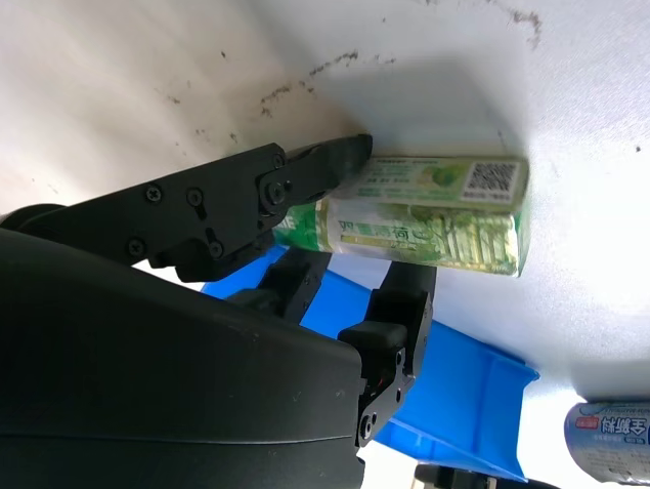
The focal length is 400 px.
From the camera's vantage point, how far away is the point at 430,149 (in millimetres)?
151

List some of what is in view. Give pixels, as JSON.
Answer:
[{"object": "green pack", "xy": [428, 218]}]

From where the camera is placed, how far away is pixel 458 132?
14.0cm

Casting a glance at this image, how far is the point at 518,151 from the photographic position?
0.444 feet

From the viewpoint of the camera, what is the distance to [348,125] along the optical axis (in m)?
0.158
